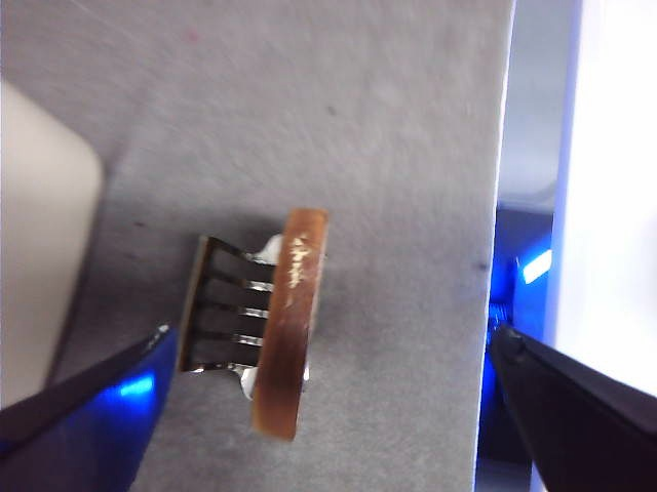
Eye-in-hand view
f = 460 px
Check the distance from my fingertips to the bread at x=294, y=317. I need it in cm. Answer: 5.2
